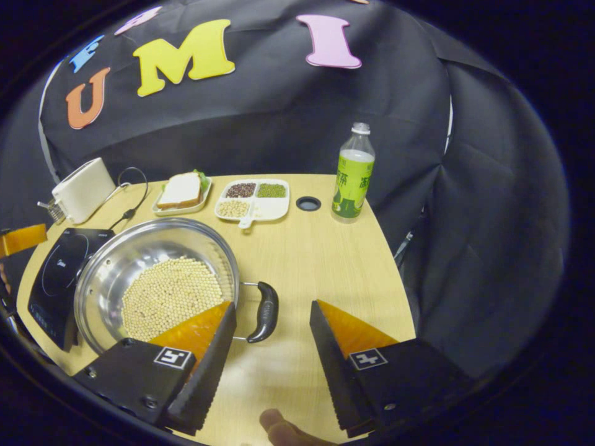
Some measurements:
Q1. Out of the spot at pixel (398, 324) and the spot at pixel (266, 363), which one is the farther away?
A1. the spot at pixel (398, 324)

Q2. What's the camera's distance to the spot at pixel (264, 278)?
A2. 29.7 cm

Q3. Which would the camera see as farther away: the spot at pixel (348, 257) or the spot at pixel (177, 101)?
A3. the spot at pixel (177, 101)

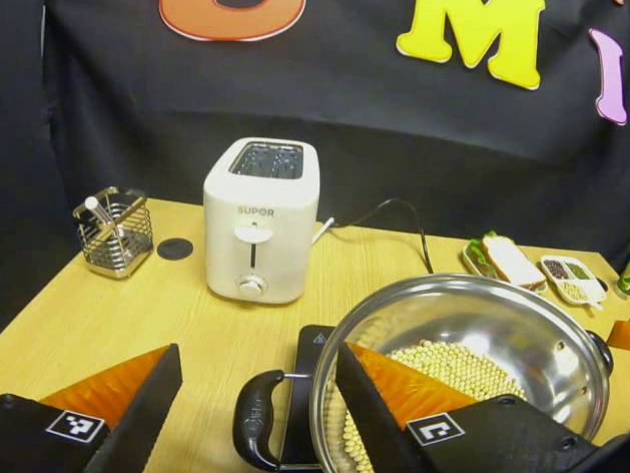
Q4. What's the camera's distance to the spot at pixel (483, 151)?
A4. 61.4 cm

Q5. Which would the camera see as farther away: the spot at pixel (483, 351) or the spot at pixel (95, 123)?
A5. the spot at pixel (95, 123)

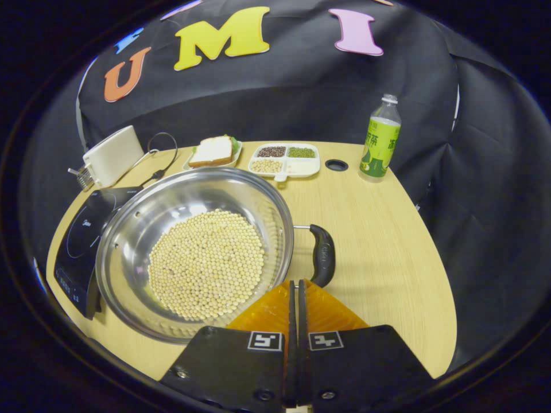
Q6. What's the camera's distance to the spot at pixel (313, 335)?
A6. 6.1 cm

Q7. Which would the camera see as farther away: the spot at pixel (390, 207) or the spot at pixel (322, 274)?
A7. the spot at pixel (390, 207)

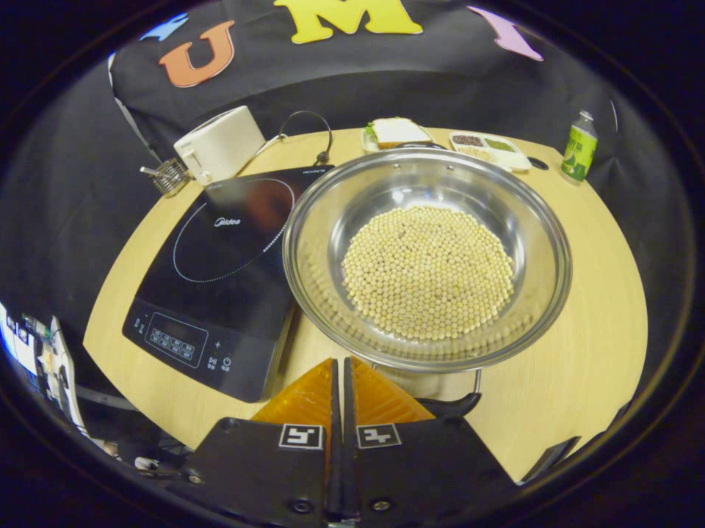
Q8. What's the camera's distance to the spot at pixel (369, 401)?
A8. 9.1 cm

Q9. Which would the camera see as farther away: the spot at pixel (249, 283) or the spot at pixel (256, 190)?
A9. the spot at pixel (256, 190)

